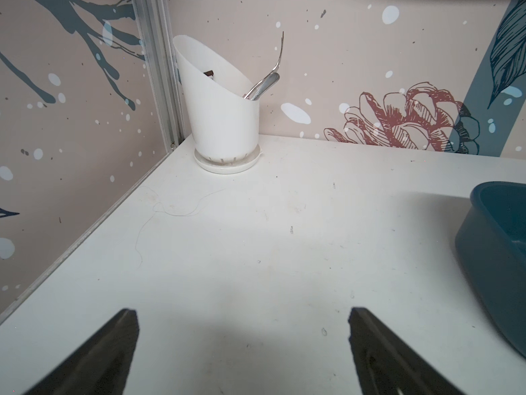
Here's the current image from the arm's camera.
Q: How far does the hand need to go straight ahead to be even with the dark teal storage box near (493, 248)?
A: In the gripper's forward direction, the gap from the tips to the dark teal storage box near (493, 248) measures 8.8 cm.
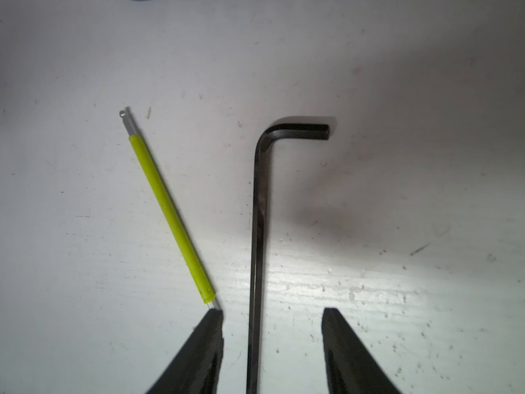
Q: How far does the hand need to go straight ahead to be even with the hex key near (308, 131)?
A: In the gripper's forward direction, the gap from the tips to the hex key near (308, 131) measures 6.3 cm.
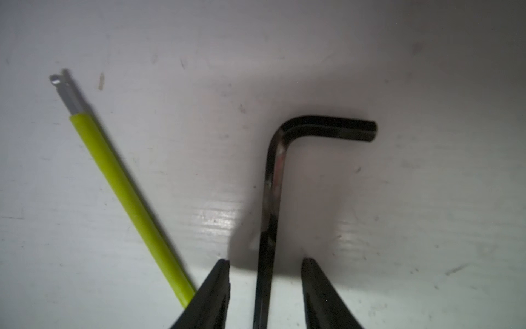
Q: How far does the hand need to go straight ahead to be even with the hex key near (351, 129)?
A: In the gripper's forward direction, the gap from the tips to the hex key near (351, 129) measures 1.2 cm.
